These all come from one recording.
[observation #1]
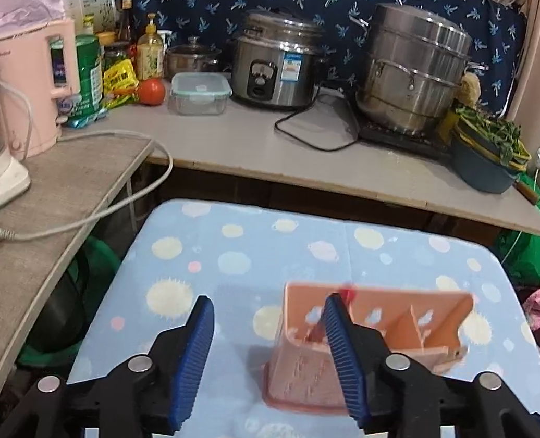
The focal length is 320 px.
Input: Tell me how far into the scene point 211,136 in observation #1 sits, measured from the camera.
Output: 680 mm.
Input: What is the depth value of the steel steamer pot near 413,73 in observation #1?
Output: 642 mm.
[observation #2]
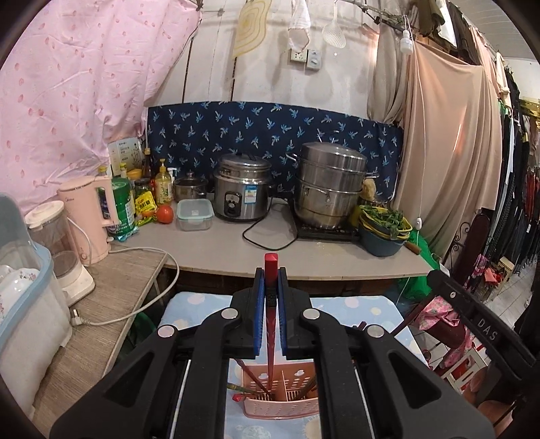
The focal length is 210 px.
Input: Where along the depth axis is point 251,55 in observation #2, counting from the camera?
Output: 889 mm.
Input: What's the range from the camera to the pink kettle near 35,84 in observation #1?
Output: 427 mm.
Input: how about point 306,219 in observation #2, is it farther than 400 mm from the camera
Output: Yes.
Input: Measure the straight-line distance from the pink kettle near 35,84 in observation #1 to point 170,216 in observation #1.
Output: 363 mm.
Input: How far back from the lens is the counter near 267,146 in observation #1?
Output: 677 mm.
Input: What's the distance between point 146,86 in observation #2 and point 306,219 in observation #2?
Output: 1017 mm.
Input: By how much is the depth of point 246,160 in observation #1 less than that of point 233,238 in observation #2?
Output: 141 mm.
